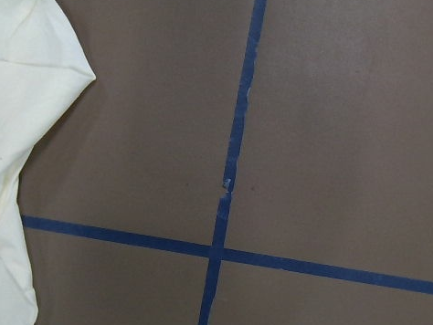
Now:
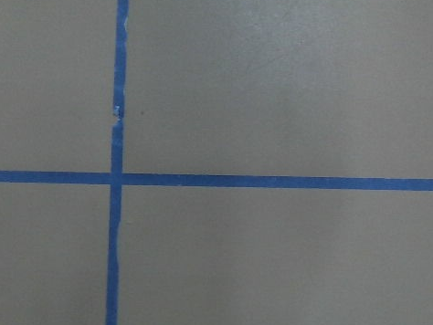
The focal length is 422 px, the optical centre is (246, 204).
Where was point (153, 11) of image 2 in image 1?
[277, 85]
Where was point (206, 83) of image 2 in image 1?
[323, 168]
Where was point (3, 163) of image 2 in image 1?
[103, 219]
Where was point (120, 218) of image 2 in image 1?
[215, 294]
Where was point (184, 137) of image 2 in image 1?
[292, 220]
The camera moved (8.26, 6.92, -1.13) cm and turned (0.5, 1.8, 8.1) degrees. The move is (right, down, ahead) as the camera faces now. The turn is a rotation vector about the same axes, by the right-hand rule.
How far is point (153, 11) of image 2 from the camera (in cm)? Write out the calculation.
Same point in image 1: (277, 85)
Lens distortion: small
Without the rotation = (277, 85) rotated by (-0.5, -1.8, -8.1) degrees = (247, 87)
Parallax in x = 247 - 153 = 94 px
Pixels from centre = 247 - 246 = 1 px
Depth = (focal length * move right - pixels from centre * move ahead) / parallax = (422 * 8.26 - 1 * (-1.13)) / 94 = (3485.72 - (-1.13)) / 94 = 3486.85 / 94 = 37.1 cm
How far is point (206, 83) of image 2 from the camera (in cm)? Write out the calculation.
Same point in image 1: (323, 168)
Lens distortion: small
Without the rotation = (323, 168) rotated by (-0.5, -1.8, -8.1) degrees = (304, 162)
Parallax in x = 304 - 206 = 98 px
Pixels from centre = 304 - 246 = 58 px
Depth = (focal length * move right - pixels from centre * move ahead) / parallax = (422 * 8.26 - 58 * (-1.13)) / 98 = (3485.72 - (-65.54)) / 98 = 3551.26 / 98 = 36.2 cm
